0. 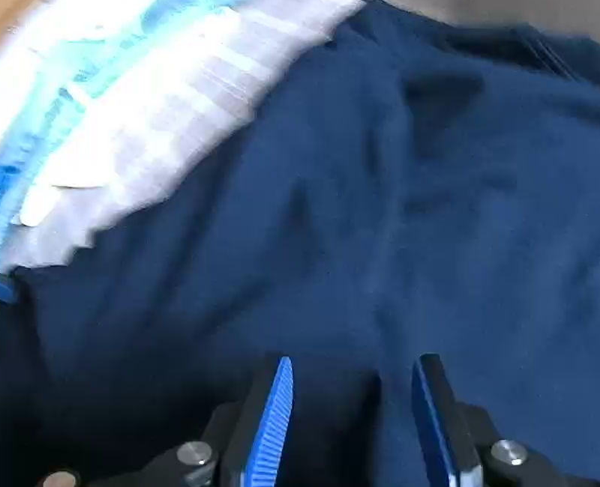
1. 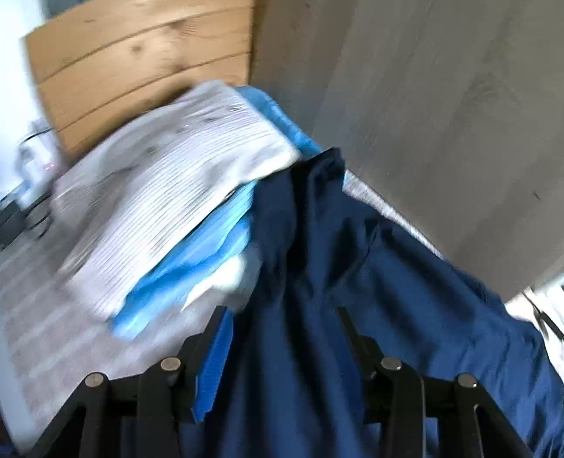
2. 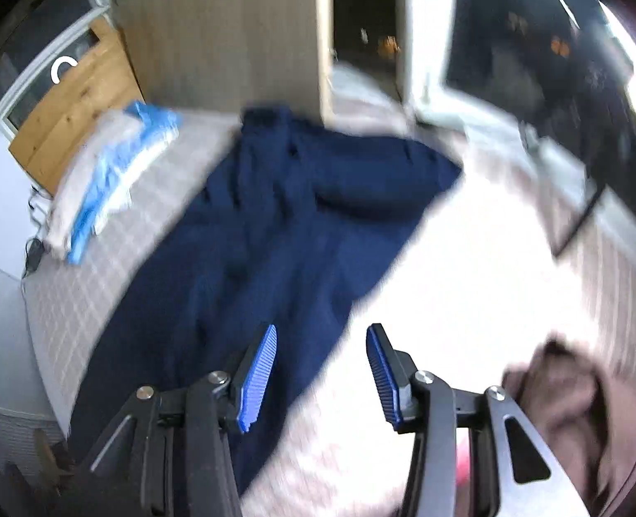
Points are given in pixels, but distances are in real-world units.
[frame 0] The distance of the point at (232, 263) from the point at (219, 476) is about 13.6 cm.
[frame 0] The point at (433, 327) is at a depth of 15.9 cm.
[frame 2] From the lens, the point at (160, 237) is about 28.6 cm away.
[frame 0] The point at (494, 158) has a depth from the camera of 18.1 cm.
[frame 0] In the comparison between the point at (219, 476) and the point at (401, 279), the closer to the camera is the point at (219, 476).
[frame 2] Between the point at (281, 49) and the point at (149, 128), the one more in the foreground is the point at (281, 49).
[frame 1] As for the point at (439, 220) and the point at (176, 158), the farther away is the point at (439, 220).
